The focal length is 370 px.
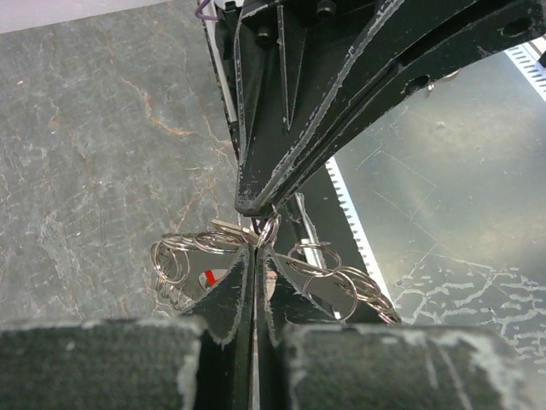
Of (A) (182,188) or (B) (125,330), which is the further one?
(A) (182,188)

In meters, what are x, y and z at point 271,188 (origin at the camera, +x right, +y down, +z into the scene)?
(-0.001, -0.006, 0.142)

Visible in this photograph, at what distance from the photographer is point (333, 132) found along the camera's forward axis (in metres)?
0.136

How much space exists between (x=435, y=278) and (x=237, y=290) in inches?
15.45

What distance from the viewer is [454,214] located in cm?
47.1

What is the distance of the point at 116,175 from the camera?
0.513 metres

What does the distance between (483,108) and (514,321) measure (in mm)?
313

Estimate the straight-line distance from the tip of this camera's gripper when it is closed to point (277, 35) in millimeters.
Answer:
88

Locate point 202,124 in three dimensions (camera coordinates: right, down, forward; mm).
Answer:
(-107, -122, 554)

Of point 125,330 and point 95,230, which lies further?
point 95,230

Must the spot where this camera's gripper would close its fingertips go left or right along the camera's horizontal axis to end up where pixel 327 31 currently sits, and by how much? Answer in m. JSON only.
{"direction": "right", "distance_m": 0.027}

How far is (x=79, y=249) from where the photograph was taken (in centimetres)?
45.8

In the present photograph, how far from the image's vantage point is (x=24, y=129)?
558 mm

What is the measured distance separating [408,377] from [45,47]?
0.811 metres

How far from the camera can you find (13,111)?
0.577 m

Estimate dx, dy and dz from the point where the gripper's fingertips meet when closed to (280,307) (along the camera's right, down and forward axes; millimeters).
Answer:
(9, 5, -63)

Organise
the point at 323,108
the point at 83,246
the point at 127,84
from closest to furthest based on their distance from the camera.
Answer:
the point at 323,108 < the point at 83,246 < the point at 127,84

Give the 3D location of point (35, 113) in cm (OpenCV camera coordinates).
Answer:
(-38.0, -14.7, 57.3)

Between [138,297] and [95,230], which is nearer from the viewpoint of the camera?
[138,297]

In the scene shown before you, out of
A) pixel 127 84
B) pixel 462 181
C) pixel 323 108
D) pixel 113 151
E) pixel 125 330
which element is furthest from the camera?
pixel 127 84

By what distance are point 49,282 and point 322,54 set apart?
446 mm

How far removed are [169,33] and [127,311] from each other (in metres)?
0.495

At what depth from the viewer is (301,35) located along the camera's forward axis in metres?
0.141

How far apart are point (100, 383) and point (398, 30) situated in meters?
0.118

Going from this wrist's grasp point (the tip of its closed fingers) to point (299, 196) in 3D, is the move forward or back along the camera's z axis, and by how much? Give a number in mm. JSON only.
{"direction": "forward", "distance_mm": 339}

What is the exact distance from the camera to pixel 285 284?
10.3 centimetres

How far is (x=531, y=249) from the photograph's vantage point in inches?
17.60
